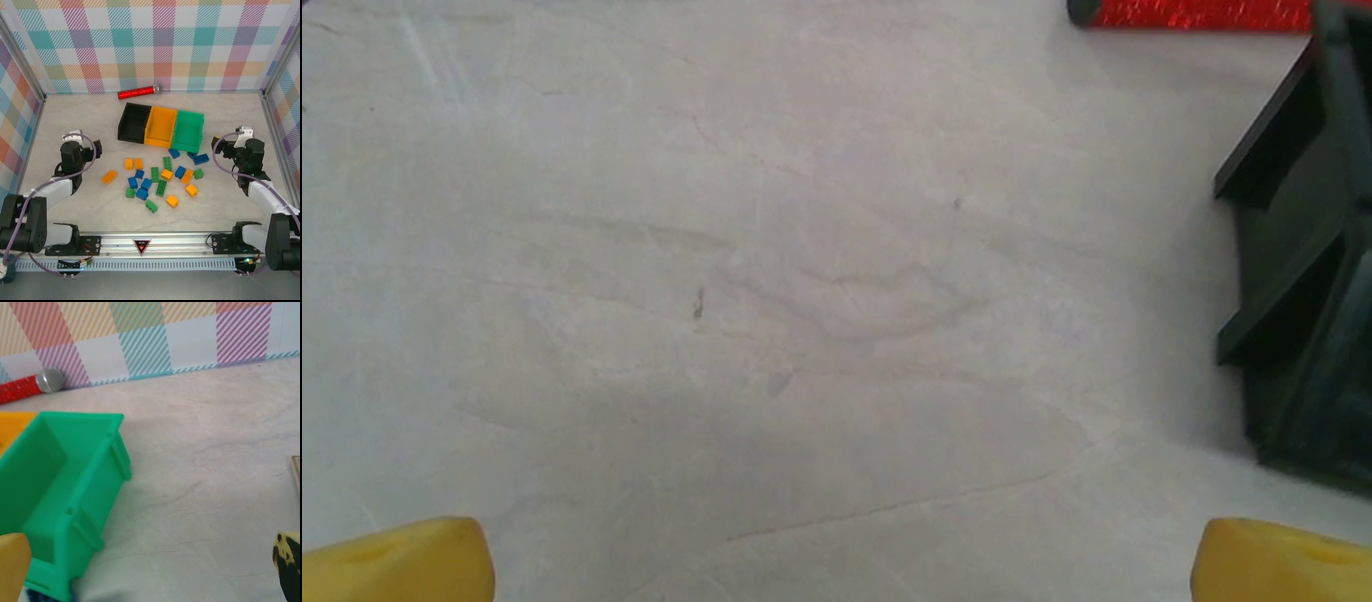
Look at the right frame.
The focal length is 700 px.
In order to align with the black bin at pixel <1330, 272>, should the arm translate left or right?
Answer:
right
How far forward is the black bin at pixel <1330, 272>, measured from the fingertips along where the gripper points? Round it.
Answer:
11 centimetres
